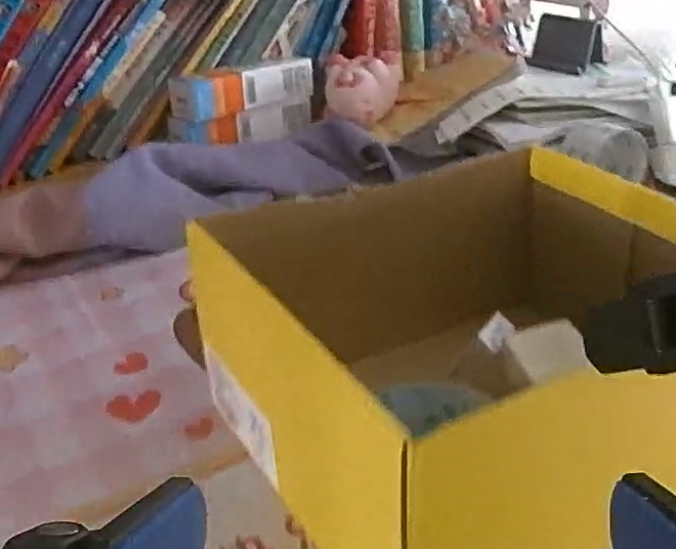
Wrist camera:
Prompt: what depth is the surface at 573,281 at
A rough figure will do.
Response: 48 cm.

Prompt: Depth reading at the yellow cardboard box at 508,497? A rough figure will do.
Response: 26 cm.

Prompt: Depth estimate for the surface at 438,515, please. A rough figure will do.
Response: 25 cm.

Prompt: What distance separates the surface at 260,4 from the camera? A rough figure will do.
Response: 79 cm.

